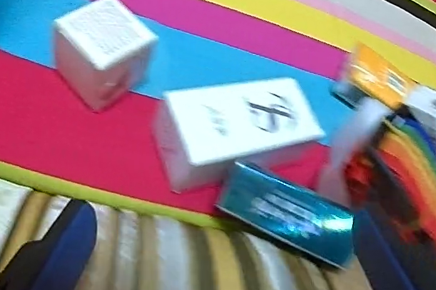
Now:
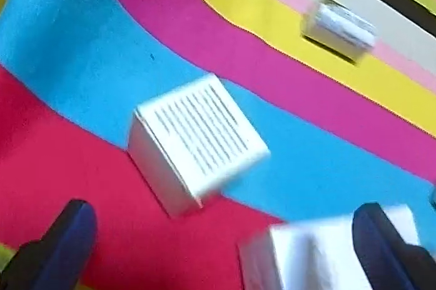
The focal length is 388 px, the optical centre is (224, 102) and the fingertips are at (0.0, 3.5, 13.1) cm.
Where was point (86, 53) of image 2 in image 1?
[17, 2]
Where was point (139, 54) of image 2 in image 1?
[59, 2]
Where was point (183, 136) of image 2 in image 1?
[90, 33]
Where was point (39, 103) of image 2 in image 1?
out of view
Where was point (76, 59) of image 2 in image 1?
[11, 7]
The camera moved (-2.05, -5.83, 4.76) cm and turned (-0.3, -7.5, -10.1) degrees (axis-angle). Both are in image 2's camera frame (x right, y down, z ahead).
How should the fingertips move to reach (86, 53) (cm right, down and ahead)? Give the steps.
Same point in image 1: (17, 2)
Lens distortion: too large to triangulate
Depth by eye ≈ 17.7 cm
Right of the camera ≈ -6.6 cm
Down from the camera ≈ -2.4 cm
From the fingertips = (right, down, depth) - fingertips = (-6.6, -2.4, 17.7) - (0.0, 3.5, 13.1) = (-6.6, -5.9, 4.6) cm
Between the fingers? no
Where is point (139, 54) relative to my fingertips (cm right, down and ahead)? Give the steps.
Same point in image 1: (59, 2)
Lens distortion: too large to triangulate
Depth by eye ≈ 19.8 cm
Right of the camera = (x - centre x) × depth / focal length = (139 - 224) × 19.8 / 388 = -4.3 cm
Down from the camera = (y - centre y) × depth / focal length = (54 - 102) × 19.8 / 388 = -2.4 cm
From the fingertips = (right, down, depth) - fingertips = (-4.3, -2.4, 19.8) - (0.0, 3.5, 13.1) = (-4.3, -5.9, 6.7) cm
Between the fingers? no
